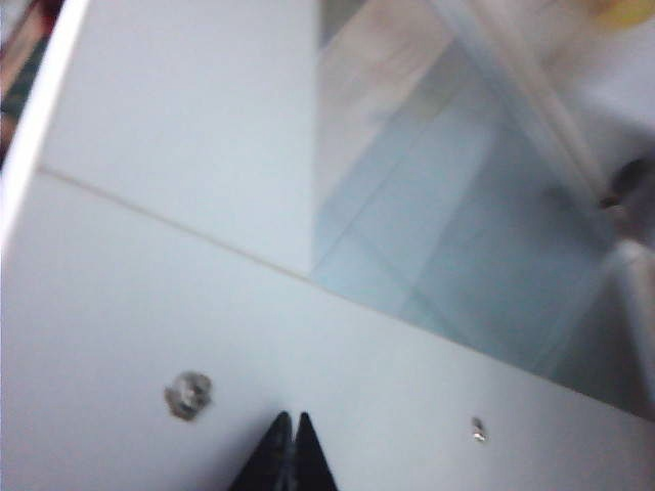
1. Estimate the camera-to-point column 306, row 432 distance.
8.8 cm
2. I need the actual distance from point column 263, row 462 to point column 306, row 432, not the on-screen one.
1.1 cm
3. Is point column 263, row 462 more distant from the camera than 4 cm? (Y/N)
Y
